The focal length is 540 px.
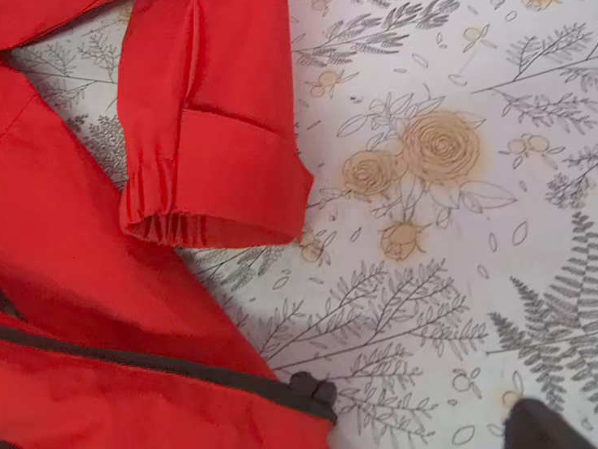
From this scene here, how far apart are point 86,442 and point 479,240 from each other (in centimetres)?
19.9

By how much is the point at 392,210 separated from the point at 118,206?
0.152 meters

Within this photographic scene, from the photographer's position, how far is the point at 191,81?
27.2 cm

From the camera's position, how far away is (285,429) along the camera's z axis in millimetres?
223

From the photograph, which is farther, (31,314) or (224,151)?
(31,314)

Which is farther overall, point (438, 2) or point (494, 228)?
point (438, 2)

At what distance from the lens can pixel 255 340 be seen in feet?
0.924

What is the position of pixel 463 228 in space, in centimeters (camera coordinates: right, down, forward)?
(8.0, -0.1, 28.9)

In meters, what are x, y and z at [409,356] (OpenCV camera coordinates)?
(0.048, 0.053, 0.270)

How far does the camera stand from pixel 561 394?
0.256 meters

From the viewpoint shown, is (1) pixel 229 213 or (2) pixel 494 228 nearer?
(1) pixel 229 213

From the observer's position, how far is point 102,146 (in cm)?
34.2

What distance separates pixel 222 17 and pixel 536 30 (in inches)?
7.39

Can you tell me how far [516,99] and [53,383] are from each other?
271 mm

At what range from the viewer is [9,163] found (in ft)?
1.049

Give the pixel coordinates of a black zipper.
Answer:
(307, 391)

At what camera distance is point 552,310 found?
0.884 ft

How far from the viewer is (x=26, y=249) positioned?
299 millimetres
